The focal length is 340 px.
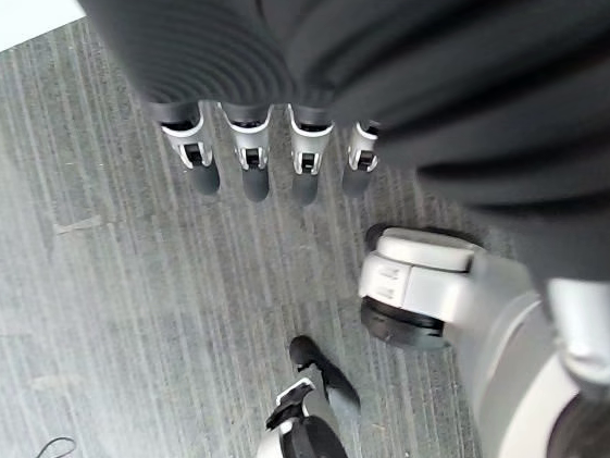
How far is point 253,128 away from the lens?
14.4 cm

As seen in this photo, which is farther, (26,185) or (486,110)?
(26,185)

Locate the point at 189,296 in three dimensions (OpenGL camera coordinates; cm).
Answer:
(-26.1, -15.4, -75.7)

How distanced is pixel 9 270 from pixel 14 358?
251 millimetres

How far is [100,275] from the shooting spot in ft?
2.65

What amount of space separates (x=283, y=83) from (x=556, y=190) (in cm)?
7.4

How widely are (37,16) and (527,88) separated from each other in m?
0.98

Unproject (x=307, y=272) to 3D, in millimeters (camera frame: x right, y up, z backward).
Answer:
(4, -91, -688)

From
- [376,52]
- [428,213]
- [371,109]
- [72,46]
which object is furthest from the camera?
[72,46]

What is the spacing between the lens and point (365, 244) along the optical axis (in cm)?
65.5

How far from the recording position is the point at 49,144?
0.81m

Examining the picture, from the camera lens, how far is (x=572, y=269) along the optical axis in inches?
4.11

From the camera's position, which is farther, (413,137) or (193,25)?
(413,137)

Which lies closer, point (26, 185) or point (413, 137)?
point (413, 137)

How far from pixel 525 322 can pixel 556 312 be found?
92 millimetres

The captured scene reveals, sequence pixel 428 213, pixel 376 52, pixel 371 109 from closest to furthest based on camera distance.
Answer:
pixel 376 52
pixel 371 109
pixel 428 213

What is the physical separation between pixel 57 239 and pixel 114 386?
391 mm

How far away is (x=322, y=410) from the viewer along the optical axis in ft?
1.25

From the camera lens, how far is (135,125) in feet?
2.46

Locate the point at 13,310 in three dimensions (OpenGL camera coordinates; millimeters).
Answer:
(-770, -217, -884)

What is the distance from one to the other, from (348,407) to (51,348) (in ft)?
2.56

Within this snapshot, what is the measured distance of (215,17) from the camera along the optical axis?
0.07m

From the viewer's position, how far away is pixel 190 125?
121 mm
